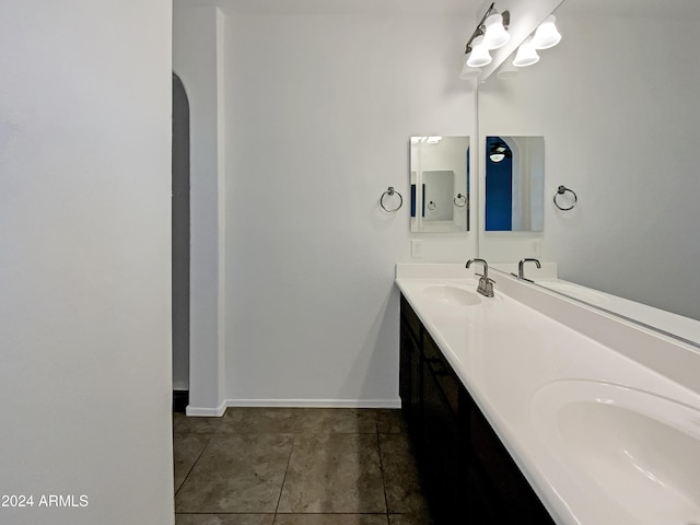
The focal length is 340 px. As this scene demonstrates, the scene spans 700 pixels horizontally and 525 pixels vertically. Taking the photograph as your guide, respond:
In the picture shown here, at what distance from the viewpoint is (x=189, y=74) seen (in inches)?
84.7

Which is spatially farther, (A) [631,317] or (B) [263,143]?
(B) [263,143]

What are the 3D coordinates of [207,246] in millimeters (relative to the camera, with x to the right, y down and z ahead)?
(-934, -104, 2195)

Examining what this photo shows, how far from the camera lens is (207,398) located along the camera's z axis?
2238 mm

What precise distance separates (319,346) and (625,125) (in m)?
1.94

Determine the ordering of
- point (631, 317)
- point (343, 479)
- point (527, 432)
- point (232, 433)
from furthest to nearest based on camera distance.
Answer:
point (232, 433) → point (343, 479) → point (631, 317) → point (527, 432)

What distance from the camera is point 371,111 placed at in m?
2.24

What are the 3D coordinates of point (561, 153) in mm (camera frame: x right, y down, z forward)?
(901, -464, 1430)

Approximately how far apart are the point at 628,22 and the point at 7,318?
1747 millimetres

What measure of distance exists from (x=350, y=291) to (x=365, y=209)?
57 centimetres

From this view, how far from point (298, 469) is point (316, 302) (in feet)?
3.23

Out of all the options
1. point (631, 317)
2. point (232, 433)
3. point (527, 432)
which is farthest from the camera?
point (232, 433)

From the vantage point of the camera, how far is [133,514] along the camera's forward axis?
900 mm

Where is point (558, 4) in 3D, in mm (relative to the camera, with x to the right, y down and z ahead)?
(866, -1071, 1396)

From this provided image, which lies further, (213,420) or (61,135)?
(213,420)

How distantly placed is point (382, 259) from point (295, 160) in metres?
0.89

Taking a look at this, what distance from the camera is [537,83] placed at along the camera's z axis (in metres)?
1.58

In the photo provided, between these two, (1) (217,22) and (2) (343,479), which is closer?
(2) (343,479)

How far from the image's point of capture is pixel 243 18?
220 cm

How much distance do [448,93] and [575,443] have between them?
85.3 inches

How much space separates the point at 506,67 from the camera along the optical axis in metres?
1.87

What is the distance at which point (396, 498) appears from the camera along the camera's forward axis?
154 centimetres

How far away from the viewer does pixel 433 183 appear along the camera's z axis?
2268 mm
